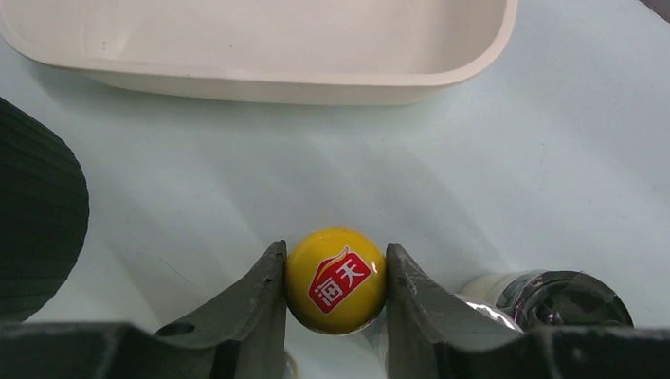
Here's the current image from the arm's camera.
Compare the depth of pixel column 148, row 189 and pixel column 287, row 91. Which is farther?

pixel column 148, row 189

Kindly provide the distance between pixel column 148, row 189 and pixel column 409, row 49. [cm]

24.4

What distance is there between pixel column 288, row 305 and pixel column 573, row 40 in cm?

35.3

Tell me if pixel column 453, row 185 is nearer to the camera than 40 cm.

yep

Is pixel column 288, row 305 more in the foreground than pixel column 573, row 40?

yep

